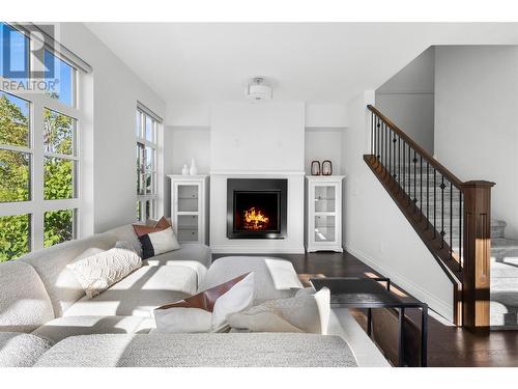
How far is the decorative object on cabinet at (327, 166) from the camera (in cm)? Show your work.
Opposite edges: (327, 159), (327, 175)
Physical size ≈ 30.9 cm
Apparent size = 175 − 159 = 16 px
Focal length ≈ 290 px
Depth = focal length × physical size ÷ apparent size = 290 × 30.9 ÷ 16 = 560.1 cm
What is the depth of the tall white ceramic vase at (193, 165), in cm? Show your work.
Opposite edges: (193, 157), (193, 175)
Physical size ≈ 32.2 cm
Apparent size = 175 − 157 = 18 px
Depth = focal length × physical size ÷ apparent size = 290 × 32.2 ÷ 18 = 518.8 cm
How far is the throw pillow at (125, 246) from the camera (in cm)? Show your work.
Opposite edges: (113, 246), (137, 251)
Physical size ≈ 20.9 cm
Apparent size = √((137 − 113)² + (251 − 246)²) = 25 px
Depth = focal length × physical size ÷ apparent size = 290 × 20.9 ÷ 25 = 242.4 cm
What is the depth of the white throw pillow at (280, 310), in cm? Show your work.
Opposite edges: (229, 316), (330, 316)
Physical size ≈ 35.4 cm
Apparent size = 330 − 229 = 101 px
Depth = focal length × physical size ÷ apparent size = 290 × 35.4 ÷ 101 = 101.6 cm
